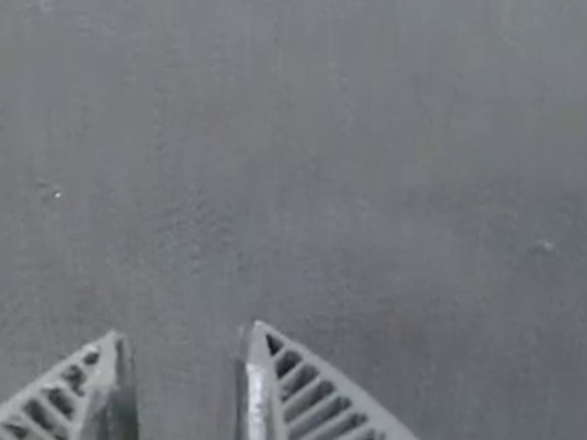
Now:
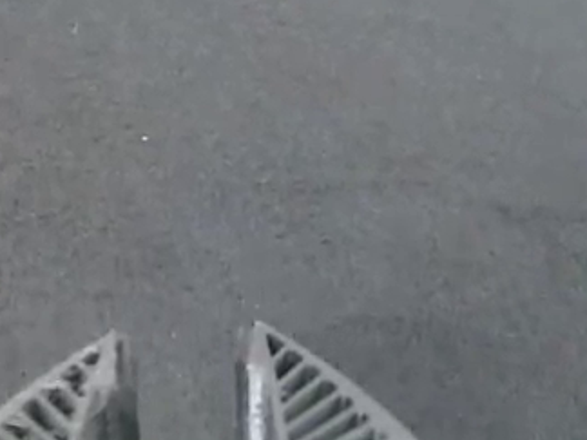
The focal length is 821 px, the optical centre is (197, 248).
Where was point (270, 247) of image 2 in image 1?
[195, 282]
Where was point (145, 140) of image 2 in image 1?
[64, 196]
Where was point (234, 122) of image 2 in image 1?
[147, 165]
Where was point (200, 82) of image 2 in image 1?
[110, 132]
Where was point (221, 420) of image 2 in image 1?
out of view
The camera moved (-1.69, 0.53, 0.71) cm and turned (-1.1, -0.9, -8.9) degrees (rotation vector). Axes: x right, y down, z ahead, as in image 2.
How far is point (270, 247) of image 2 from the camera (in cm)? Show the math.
Same point in image 1: (195, 282)
Lens distortion: small
Corrected for the turn = (195, 282) rotated by (1.1, 0.9, 8.9) degrees = (204, 267)
Parallax in x = 204 - 270 = -66 px
Pixels from centre = 204 - 197 = 7 px
Depth = (focal length * move right - pixels from centre * move ahead) / parallax = (821 * (-1.69) - 7 * 0.71) / (-66) = (-1387.49 - 4.97) / (-66) = -1392.46 / (-66) = 21.1 cm
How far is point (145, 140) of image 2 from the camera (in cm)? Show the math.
Same point in image 1: (64, 196)
Lens distortion: small
Corrected for the turn = (64, 196) rotated by (1.1, 0.9, 8.9) degrees = (88, 161)
Parallax in x = 88 - 145 = -57 px
Pixels from centre = 88 - 197 = -109 px
Depth = (focal length * move right - pixels from centre * move ahead) / parallax = (821 * (-1.69) - (-109) * 0.71) / (-57) = (-1387.49 - (-77.39)) / (-57) = -1310.1 / (-57) = 23.0 cm
